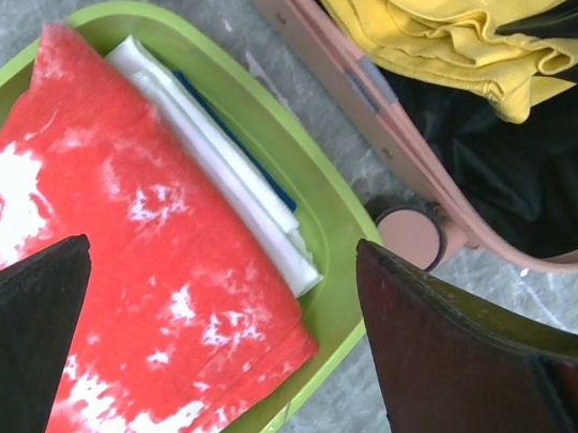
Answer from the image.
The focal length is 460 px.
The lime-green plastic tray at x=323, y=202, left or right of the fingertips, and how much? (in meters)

0.065 m to the right

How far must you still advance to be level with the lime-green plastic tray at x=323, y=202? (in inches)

roughly 4.9 in

